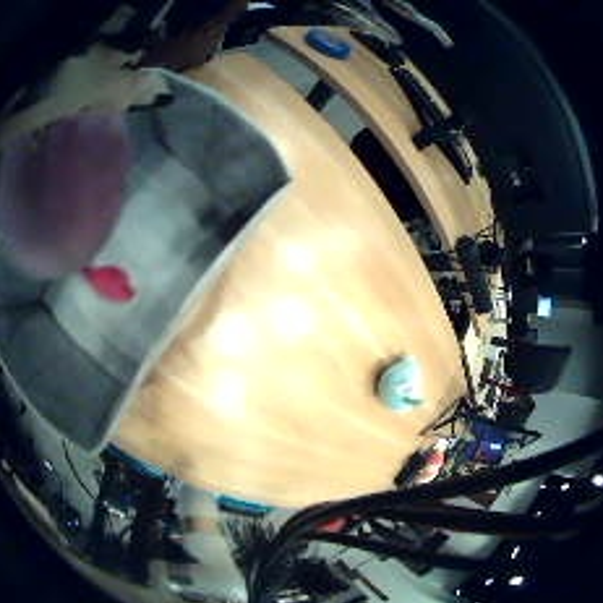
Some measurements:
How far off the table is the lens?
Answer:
11.9 inches
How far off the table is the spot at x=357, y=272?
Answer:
0.0 inches
